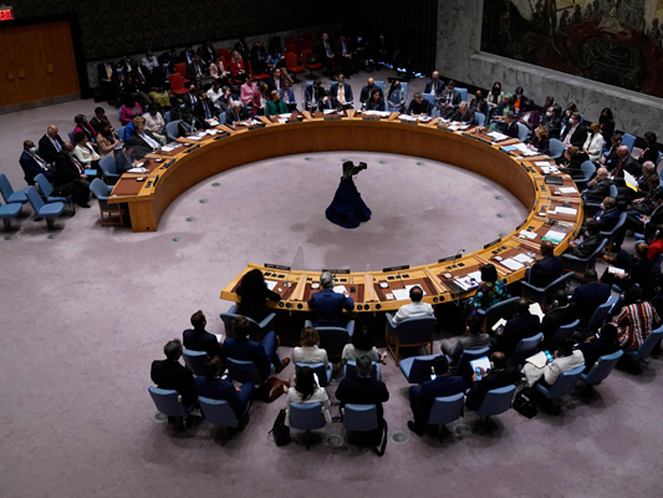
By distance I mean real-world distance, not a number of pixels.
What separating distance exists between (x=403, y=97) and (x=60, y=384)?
10.3 meters

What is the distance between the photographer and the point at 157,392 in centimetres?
635

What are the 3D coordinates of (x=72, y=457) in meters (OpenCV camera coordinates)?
(-2.56, 2.06, 6.58)

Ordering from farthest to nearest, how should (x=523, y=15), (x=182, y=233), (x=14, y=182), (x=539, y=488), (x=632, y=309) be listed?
1. (x=523, y=15)
2. (x=14, y=182)
3. (x=182, y=233)
4. (x=632, y=309)
5. (x=539, y=488)

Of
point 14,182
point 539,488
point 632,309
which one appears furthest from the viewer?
point 14,182

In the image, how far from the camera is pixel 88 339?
832 centimetres

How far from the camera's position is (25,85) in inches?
672

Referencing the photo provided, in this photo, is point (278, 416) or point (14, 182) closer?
point (278, 416)

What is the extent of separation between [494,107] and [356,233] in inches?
211

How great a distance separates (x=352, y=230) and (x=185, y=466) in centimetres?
533

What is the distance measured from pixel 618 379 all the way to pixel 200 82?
14.6m

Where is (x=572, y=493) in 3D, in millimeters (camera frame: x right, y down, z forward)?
(2250, 2280, 5960)

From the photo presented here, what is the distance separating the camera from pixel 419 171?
1318 centimetres

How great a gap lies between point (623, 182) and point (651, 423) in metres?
4.97

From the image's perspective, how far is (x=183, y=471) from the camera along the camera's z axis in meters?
6.39

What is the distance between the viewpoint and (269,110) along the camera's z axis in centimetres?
1436

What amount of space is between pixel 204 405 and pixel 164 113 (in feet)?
30.8

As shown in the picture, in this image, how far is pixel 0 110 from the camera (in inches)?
665

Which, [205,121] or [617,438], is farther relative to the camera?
[205,121]

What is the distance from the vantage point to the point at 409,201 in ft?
38.9

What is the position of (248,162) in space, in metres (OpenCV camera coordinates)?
(-1.73, -1.81, 13.68)

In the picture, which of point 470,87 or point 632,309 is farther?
point 470,87

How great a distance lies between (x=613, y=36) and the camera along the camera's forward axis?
1384cm
